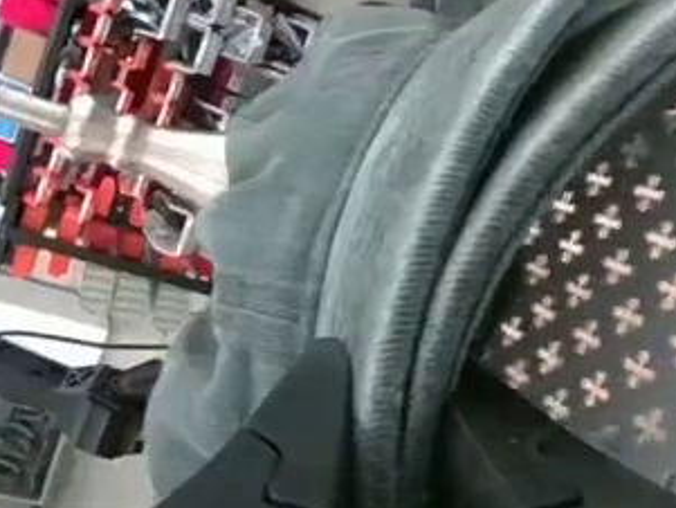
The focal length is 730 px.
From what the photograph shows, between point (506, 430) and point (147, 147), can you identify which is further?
point (147, 147)

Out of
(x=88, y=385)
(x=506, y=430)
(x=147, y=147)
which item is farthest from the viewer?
(x=88, y=385)

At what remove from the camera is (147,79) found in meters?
2.13

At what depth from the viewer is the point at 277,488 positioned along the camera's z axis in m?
0.06

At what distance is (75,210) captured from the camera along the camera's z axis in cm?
231.7

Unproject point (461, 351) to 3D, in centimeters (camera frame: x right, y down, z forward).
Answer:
(1.4, 1.1, 8.6)

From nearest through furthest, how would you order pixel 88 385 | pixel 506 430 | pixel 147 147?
pixel 506 430 → pixel 147 147 → pixel 88 385

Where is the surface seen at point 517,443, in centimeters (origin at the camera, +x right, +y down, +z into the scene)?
(1.7, 1.8, 7.2)

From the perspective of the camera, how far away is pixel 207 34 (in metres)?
2.05

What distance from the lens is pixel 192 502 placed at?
0.06 metres

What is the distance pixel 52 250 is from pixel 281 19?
108.5 cm

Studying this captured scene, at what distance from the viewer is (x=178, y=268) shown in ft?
8.60

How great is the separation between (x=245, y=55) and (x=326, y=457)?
214.9 cm

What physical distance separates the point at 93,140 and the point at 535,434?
374mm

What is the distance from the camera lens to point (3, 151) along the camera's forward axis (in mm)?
2127

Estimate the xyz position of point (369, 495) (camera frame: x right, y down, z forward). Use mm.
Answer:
(3, 27, 83)

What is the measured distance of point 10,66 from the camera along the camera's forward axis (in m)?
2.02

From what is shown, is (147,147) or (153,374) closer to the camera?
(147,147)

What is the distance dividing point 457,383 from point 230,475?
3.2 centimetres

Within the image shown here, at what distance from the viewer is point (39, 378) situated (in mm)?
682

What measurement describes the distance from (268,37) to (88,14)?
517mm
